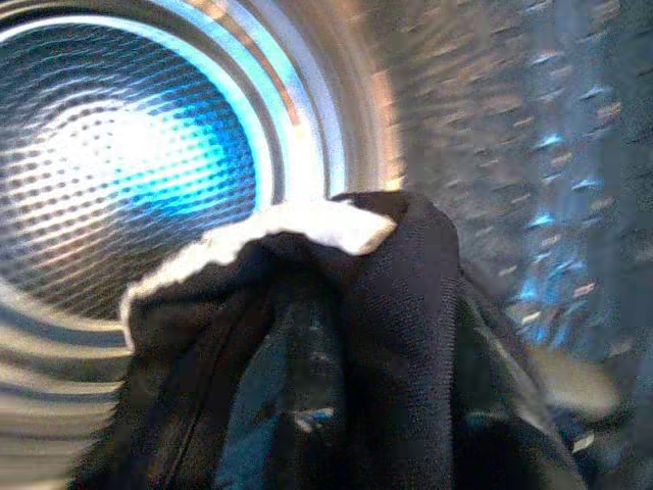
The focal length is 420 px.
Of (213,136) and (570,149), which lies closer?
(570,149)

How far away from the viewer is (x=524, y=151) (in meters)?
0.336

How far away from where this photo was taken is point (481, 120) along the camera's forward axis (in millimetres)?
369

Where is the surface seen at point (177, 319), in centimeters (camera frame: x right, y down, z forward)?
(-3.9, 1.9, 10.5)

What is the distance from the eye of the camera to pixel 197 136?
47.7 cm

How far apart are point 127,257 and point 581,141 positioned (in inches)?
17.35

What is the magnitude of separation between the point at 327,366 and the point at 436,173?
373mm

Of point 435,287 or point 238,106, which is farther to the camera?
point 238,106

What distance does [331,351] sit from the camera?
64mm

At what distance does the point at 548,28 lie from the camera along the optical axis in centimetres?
30.6

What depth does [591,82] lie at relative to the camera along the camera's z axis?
296mm

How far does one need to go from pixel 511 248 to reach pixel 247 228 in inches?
11.56

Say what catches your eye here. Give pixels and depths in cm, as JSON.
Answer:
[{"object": "dark drum", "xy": [122, 153], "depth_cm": 44.2}, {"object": "dark garment", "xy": [388, 337], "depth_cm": 6.2}]

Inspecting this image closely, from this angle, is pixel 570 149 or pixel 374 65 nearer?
pixel 570 149

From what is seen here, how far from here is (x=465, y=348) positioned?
0.066 meters

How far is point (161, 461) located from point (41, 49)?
17.65 inches

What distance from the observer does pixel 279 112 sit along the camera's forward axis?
1.649 ft

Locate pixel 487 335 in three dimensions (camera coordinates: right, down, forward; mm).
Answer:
(25, 15, 67)
